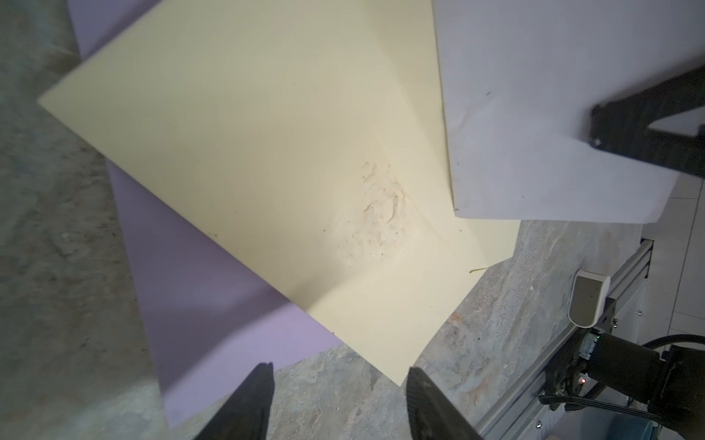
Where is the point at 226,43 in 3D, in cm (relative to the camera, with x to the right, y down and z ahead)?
(-4.2, -6.6, 9.1)

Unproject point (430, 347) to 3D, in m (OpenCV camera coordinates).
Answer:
(0.070, 0.083, 0.192)

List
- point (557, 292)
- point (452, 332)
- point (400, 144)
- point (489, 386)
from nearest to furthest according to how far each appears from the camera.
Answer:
point (400, 144) → point (452, 332) → point (489, 386) → point (557, 292)

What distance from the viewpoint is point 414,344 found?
0.179m

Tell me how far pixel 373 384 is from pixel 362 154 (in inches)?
5.55

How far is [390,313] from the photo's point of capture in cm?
16.1

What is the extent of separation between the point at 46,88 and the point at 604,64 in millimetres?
187

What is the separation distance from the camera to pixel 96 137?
8.2 centimetres

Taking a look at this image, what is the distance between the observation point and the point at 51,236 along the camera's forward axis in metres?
0.081

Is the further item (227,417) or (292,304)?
(292,304)

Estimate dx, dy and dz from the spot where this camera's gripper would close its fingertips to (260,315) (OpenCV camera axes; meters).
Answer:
(-0.038, -0.014, 0.026)

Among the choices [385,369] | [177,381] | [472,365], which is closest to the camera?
[177,381]

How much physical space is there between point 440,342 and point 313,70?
0.196 meters

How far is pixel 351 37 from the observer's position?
0.352ft

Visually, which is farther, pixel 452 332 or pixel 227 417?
pixel 452 332

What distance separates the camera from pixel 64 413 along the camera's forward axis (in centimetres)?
9.0

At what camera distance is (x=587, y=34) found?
89 mm

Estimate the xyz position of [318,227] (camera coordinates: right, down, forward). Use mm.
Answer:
(-11, -3, 124)

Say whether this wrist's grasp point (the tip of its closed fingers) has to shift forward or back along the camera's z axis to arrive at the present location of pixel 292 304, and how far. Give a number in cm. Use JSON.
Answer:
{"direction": "forward", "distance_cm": 3.3}

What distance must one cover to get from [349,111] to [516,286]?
24.0 cm

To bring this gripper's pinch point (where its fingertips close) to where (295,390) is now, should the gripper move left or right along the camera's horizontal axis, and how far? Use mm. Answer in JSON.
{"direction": "left", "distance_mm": 24}

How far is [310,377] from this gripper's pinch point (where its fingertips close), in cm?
5.6

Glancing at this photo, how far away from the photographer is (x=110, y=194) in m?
0.086

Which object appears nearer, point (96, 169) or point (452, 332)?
point (96, 169)

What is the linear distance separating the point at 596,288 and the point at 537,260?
0.120m

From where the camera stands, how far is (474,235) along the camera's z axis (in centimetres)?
17.9

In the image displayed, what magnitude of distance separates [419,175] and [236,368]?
13.4 cm
